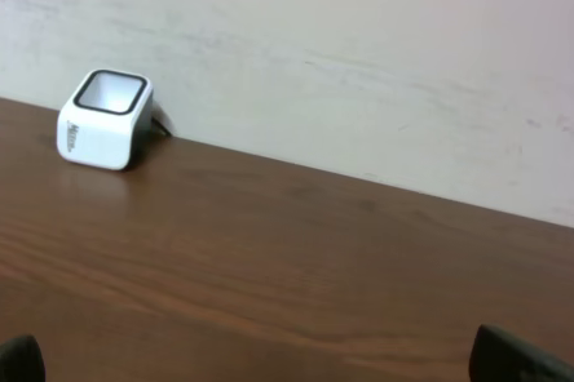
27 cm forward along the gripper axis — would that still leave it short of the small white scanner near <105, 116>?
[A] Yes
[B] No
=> [A]
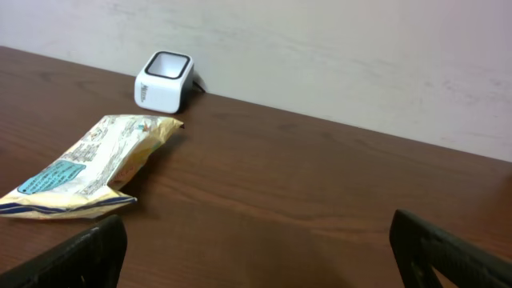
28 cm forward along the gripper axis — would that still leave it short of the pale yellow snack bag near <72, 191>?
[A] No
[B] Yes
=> [A]
